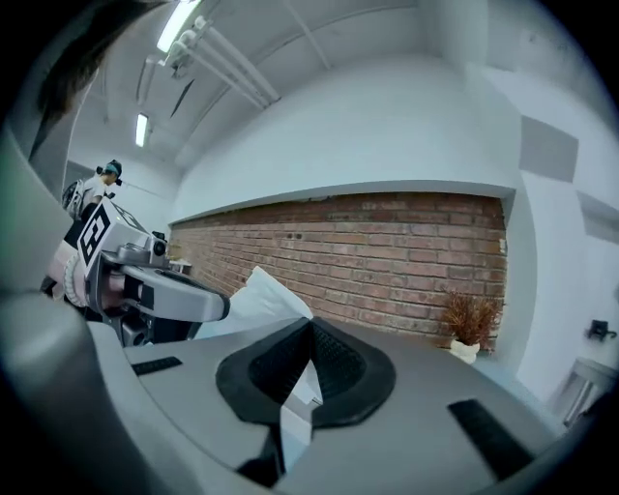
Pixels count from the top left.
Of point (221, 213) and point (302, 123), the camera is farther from point (221, 213).
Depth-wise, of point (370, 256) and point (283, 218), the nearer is point (370, 256).
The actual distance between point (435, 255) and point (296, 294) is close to 28.3 inches.
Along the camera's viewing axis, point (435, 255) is 20.1 inches out.
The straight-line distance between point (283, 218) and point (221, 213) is 38.3 inches.
